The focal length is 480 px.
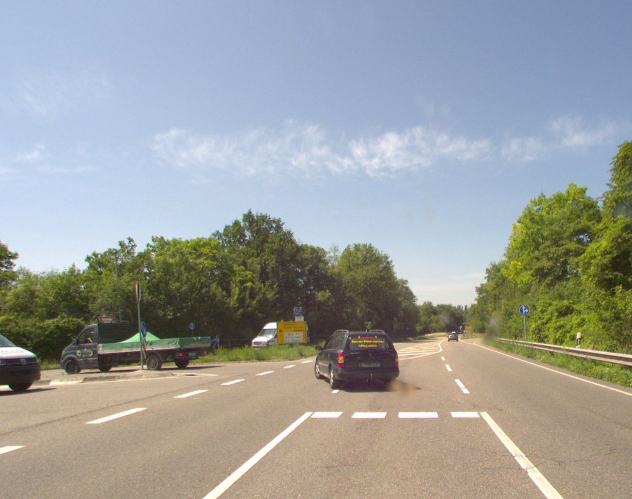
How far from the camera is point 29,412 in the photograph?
32.2 feet

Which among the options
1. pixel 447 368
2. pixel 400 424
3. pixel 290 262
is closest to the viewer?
pixel 400 424

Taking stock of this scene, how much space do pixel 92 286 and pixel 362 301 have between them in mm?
38549

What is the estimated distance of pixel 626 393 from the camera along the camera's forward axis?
30.1 feet

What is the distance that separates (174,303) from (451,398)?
35.3 metres

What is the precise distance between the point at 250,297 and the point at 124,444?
43.9m

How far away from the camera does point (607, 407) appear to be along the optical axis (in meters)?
7.66

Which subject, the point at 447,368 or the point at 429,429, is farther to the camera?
the point at 447,368

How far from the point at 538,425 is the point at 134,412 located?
23.9ft

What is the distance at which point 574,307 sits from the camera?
24973 mm

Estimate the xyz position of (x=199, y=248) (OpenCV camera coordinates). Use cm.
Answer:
(-1118, 15, 5063)

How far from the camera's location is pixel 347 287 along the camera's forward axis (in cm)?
7180

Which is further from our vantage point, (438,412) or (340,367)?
(340,367)

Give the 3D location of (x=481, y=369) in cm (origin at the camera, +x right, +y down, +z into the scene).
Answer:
(599, 421, 1612)

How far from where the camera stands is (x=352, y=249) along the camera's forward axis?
78.9 m

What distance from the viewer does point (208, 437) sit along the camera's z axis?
673 cm

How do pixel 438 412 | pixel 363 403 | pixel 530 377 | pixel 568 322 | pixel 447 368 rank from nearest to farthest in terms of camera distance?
pixel 438 412 → pixel 363 403 → pixel 530 377 → pixel 447 368 → pixel 568 322

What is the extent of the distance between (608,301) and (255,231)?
44.8 metres

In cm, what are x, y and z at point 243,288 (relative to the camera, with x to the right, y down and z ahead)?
(-684, 395, 4912)

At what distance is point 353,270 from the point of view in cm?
7735

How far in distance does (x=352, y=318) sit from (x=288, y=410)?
6073 cm

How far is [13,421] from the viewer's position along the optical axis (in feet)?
29.1

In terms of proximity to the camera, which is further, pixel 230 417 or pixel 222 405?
pixel 222 405
